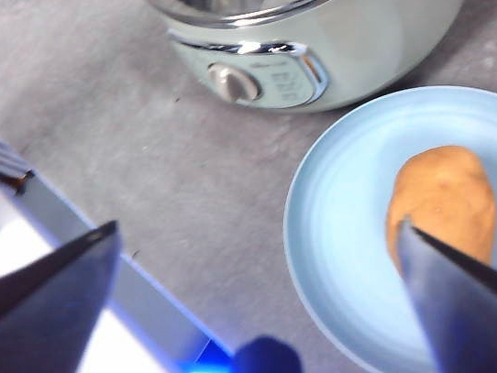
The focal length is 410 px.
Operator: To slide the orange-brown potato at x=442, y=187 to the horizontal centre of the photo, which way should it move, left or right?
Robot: left
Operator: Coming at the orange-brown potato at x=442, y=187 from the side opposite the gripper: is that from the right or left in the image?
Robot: right
